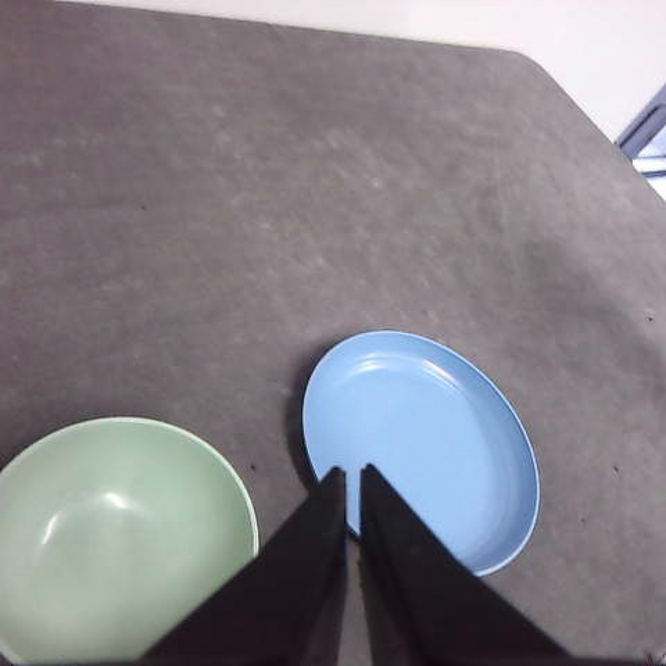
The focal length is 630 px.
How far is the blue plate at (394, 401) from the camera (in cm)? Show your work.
Real span ~ 19.8 cm
Edge pixels: (303, 406), (539, 485)
Span in pixels = sqrt((539 - 303)**2 + (485 - 406)**2) = 249 px
Distance = focal length * real span / span in pixels = 630 * 19.8 / 249 = 50.1 cm
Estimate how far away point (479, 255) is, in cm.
68.9
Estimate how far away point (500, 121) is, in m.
0.909
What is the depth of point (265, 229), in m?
0.566
